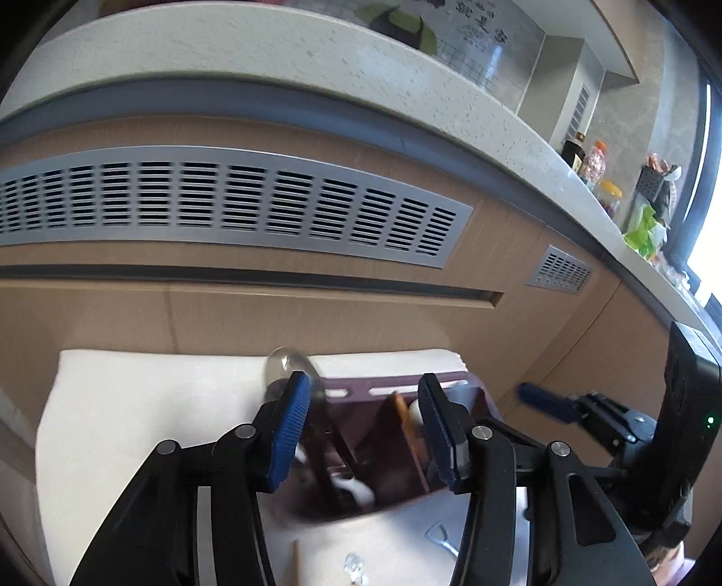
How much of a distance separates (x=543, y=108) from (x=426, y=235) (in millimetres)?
900

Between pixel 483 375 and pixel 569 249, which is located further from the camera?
pixel 483 375

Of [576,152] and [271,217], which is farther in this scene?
[576,152]

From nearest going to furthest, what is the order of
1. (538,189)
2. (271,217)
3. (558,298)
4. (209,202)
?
(209,202)
(271,217)
(538,189)
(558,298)

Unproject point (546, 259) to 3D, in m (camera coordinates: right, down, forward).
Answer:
(0.300, -0.074, 0.375)

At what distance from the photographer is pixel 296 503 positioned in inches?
7.48

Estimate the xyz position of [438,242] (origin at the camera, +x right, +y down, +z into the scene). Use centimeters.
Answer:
(8.1, -6.6, 28.3)

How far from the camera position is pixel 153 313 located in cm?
22.0

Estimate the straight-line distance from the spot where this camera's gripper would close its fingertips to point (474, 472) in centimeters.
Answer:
7.4

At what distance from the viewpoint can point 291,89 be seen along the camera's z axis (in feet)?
0.46

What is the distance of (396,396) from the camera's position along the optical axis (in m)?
0.18

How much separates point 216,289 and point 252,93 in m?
0.17

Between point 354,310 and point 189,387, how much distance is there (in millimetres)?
199

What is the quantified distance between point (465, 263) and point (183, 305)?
0.31 m

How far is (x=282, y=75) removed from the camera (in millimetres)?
121

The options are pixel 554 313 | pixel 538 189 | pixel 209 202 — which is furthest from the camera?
pixel 554 313

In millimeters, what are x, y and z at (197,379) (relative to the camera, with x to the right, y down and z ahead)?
(-173, 78, 248)

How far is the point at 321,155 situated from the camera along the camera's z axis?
0.19 m

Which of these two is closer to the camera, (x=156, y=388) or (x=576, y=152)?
(x=156, y=388)

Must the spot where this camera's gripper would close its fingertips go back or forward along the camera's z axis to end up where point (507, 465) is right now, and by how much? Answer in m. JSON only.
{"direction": "back", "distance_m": 0.071}

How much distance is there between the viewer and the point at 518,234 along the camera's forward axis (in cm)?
31.6

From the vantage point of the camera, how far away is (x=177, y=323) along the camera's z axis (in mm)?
238

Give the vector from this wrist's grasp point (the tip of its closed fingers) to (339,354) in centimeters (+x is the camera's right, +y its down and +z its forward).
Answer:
(-2.9, 2.8, 21.9)

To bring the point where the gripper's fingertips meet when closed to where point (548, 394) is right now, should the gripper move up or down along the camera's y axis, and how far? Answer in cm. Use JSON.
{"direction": "down", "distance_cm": 3.4}

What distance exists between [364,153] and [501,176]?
0.15m

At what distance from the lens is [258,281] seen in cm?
25.5

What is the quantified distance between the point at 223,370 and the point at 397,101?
0.30 metres
